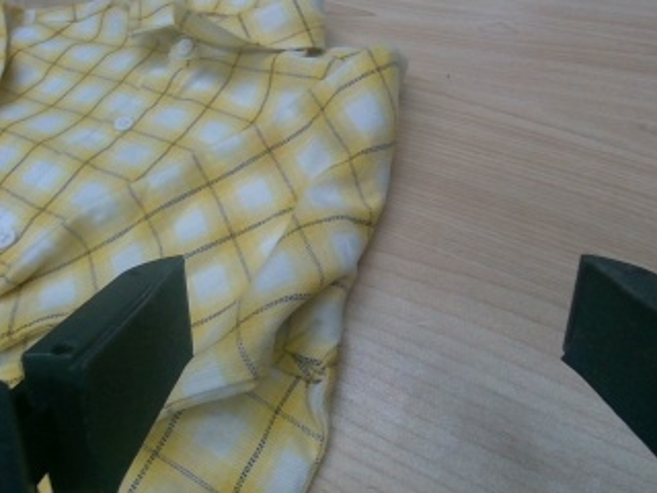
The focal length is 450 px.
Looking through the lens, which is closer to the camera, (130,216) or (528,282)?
(528,282)

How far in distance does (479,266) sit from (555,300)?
2.8 centimetres

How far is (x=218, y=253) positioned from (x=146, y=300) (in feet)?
0.345

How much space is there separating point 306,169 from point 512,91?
10.9cm

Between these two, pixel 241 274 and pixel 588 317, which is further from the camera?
pixel 241 274

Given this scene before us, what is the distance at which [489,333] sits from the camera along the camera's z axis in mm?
148

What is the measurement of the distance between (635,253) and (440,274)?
0.227 feet

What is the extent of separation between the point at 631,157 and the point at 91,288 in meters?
0.228

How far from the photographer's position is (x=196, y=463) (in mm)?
138

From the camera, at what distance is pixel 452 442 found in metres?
0.132

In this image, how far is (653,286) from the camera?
2.98 inches

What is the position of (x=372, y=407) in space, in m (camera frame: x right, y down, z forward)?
(0.014, 0.051, 0.141)

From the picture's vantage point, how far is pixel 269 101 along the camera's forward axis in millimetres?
229

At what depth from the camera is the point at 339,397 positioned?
145 millimetres

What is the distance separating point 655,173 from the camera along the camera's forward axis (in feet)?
0.567

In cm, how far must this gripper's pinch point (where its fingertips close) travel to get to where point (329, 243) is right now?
4.4

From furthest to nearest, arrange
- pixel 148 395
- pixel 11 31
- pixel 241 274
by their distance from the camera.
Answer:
1. pixel 11 31
2. pixel 241 274
3. pixel 148 395

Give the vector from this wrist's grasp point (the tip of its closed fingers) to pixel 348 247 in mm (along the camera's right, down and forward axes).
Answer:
(-4, -6, 44)

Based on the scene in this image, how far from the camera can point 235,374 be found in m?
0.129

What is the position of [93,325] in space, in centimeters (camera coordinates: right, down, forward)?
(-3.6, 1.2, 6.9)

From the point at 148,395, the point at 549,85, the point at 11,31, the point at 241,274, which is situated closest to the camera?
the point at 148,395

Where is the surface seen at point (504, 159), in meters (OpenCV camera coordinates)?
(0.075, -0.037, 0.189)

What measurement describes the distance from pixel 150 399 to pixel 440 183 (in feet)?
0.471

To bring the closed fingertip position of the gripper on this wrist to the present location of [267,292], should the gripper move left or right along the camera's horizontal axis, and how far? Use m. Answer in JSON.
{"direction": "left", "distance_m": 0.030}

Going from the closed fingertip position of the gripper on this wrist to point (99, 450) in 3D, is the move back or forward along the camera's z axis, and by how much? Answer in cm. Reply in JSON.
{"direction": "back", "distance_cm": 4.7}

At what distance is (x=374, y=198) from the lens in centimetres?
17.3

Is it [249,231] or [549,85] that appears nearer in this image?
[249,231]
